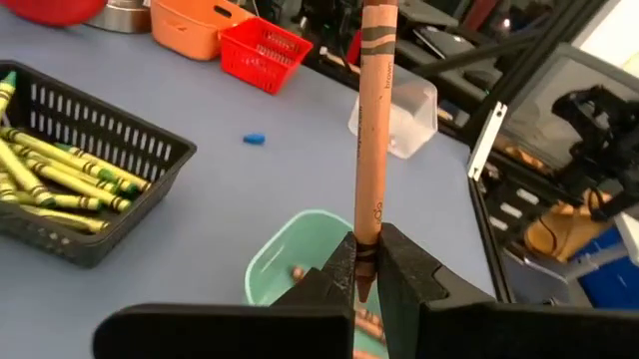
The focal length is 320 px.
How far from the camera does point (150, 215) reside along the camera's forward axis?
0.837 feet

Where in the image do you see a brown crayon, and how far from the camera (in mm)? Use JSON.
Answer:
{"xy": [371, 130], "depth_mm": 89}

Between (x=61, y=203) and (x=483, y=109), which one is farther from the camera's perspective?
(x=483, y=109)

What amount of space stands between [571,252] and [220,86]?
51.44 inches

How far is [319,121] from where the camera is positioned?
48.8 centimetres

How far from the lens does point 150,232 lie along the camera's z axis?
24.4cm

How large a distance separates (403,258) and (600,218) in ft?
2.343

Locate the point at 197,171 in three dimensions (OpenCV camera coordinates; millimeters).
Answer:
(-121, -12, 311)

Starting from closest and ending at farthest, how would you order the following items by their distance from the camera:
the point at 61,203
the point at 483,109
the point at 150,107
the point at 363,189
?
the point at 363,189 < the point at 61,203 < the point at 150,107 < the point at 483,109

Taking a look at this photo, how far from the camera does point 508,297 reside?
1.170 feet

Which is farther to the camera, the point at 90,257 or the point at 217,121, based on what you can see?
the point at 217,121

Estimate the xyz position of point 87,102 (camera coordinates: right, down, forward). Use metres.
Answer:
(-0.180, -0.062, 0.245)

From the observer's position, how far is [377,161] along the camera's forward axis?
3.59 inches

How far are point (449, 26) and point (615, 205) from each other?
85.3 cm

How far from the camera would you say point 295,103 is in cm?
49.8

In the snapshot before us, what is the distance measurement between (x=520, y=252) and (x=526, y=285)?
0.515 feet

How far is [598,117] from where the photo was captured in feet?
2.316

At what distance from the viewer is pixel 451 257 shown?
0.373 metres
